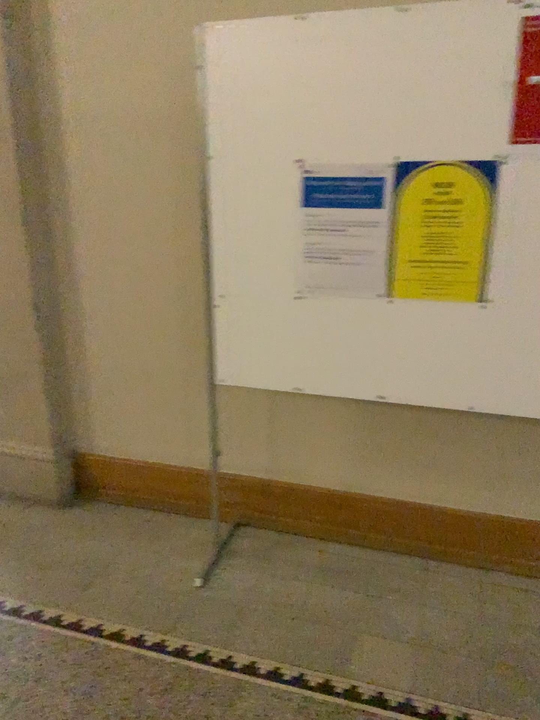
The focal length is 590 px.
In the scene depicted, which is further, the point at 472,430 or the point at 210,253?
the point at 472,430

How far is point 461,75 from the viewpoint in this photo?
169 centimetres

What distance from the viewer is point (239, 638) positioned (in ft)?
6.47

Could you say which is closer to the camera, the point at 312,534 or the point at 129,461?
the point at 312,534

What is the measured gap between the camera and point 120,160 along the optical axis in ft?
7.81

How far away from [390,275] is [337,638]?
1.20 m

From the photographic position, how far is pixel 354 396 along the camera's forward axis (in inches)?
81.7

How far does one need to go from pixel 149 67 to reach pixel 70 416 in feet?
5.15

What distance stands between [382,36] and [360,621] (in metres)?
1.87

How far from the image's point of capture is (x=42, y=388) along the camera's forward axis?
8.79 feet

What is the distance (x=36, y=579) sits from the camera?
2.27 metres

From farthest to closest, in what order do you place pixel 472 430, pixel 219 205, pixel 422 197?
pixel 472 430, pixel 219 205, pixel 422 197

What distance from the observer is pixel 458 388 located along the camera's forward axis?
1.94 meters

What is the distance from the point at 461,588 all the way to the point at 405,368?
2.95 ft

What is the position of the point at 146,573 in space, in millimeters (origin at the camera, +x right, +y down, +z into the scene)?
(-474, 857, 2299)

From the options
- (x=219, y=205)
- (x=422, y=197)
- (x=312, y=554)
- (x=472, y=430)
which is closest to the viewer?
(x=422, y=197)

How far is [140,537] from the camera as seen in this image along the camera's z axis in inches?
99.6

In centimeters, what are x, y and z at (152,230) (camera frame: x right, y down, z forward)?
(-48, -49, 242)

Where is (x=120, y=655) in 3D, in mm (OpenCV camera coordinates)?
(-474, 972, 1906)

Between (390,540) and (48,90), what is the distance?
7.49ft

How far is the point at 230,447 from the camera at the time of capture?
2592 mm

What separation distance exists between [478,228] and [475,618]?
4.36ft
